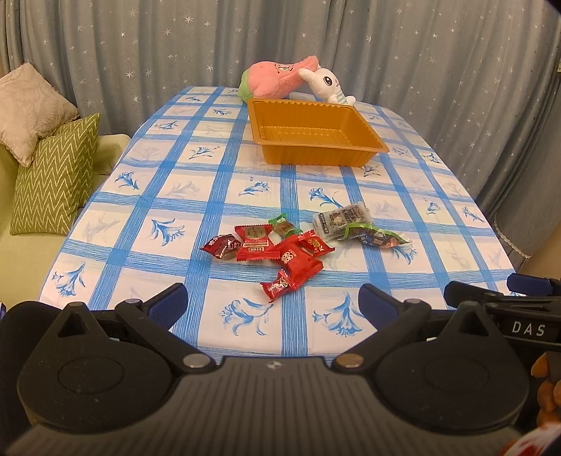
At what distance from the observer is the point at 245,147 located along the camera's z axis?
537 millimetres

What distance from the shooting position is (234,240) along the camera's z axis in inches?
12.54

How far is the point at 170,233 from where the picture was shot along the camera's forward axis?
35.0 cm

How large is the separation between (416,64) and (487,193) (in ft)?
2.912

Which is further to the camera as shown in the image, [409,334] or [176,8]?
[176,8]

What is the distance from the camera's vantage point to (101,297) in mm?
261

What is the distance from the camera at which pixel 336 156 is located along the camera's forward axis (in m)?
0.495

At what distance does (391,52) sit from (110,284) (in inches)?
43.73

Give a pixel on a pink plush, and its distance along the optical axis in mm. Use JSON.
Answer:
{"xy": [277, 81], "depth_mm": 651}

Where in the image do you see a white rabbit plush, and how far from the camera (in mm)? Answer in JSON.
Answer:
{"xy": [326, 84], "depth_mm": 637}

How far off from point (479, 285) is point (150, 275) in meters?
0.496

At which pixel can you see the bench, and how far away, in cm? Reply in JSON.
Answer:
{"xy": [175, 196], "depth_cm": 40.4}

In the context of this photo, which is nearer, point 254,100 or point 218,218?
point 218,218

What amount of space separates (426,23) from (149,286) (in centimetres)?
118.4

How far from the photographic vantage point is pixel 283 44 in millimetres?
831

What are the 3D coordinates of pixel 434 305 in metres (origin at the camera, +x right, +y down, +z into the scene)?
(0.222, 0.116, 0.300)

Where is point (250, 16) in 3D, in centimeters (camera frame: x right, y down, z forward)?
(-8.3, -72.6, 71.1)

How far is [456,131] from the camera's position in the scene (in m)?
1.013

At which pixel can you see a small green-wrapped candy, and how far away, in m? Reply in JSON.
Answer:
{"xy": [282, 226], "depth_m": 0.363}

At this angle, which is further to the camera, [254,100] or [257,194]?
[254,100]

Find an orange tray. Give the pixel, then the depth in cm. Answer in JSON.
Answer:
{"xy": [365, 154], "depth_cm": 49.3}

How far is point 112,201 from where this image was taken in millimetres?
379
